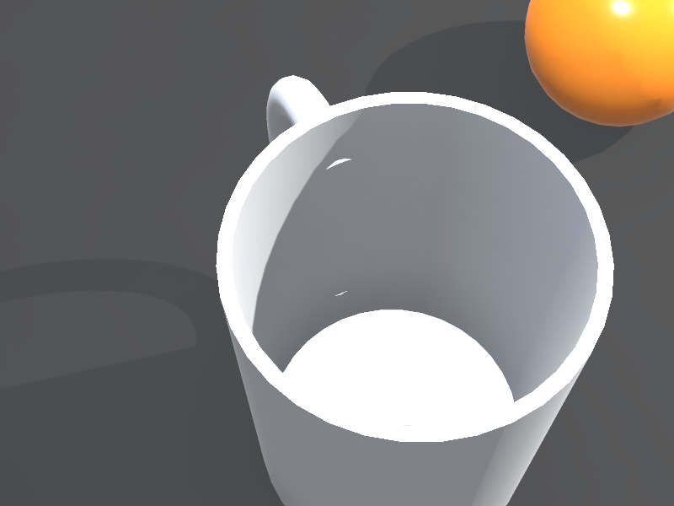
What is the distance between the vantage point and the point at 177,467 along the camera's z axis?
0.284m

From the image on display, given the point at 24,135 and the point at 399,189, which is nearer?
the point at 399,189

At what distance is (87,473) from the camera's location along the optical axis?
28.4cm

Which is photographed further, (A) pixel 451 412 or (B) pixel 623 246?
(B) pixel 623 246

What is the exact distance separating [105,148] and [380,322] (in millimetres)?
115

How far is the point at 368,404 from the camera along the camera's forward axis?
0.947ft

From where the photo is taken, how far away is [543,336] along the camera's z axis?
244mm

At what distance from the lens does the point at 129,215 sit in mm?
325

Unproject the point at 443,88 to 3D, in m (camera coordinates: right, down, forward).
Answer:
(0.038, -0.058, 0.348)

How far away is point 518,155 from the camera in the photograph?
213mm

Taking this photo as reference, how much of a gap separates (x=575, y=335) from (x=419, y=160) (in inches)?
2.15

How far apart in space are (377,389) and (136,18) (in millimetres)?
170

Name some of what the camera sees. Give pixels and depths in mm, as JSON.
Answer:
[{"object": "mug", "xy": [408, 296], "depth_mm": 294}]

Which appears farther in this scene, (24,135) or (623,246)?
(24,135)

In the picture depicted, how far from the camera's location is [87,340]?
0.304 metres

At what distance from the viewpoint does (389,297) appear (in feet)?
0.968

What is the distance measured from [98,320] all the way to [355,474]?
0.134 meters

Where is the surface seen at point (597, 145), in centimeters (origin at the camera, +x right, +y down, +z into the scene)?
(8.9, -3.7, 33.6)
